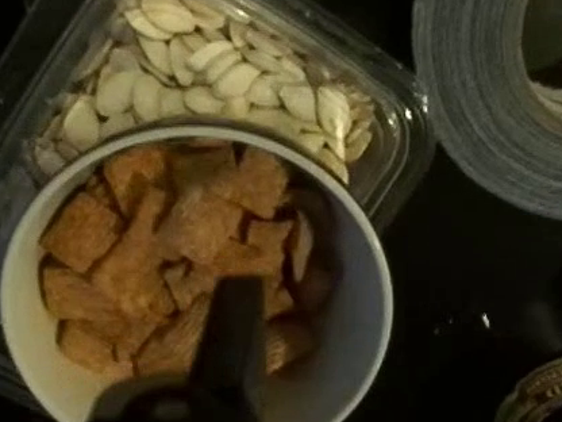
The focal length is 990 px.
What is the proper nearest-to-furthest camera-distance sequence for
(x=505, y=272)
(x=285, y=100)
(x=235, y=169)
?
(x=235, y=169) → (x=285, y=100) → (x=505, y=272)

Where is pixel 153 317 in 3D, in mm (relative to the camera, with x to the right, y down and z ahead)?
(-39, 33, 312)

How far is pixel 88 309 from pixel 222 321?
17.7 centimetres

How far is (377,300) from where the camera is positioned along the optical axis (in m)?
0.296

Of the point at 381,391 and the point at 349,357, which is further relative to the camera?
the point at 381,391

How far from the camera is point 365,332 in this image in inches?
11.98

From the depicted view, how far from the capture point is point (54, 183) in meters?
0.277

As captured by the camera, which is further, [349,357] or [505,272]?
[505,272]

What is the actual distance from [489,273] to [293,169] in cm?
17.2

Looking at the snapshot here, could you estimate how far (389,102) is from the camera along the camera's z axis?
338 mm

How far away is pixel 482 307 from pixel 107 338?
19.9 cm

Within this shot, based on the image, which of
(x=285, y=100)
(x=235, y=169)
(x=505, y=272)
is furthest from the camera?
(x=505, y=272)

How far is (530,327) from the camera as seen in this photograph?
1.512ft

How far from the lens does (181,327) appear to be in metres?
0.312

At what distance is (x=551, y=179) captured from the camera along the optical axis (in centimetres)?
37.6

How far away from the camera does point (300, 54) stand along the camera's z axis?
0.344 metres

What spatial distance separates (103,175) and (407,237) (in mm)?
179

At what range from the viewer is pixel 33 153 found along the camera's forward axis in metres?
0.345

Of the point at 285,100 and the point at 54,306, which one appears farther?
the point at 285,100

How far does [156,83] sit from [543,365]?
0.755ft

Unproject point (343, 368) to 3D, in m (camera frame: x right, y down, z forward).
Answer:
(0.020, 0.049, 0.312)

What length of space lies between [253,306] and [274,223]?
0.160 metres

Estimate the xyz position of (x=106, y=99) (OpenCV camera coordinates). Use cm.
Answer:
(-6.1, -3.9, 35.1)
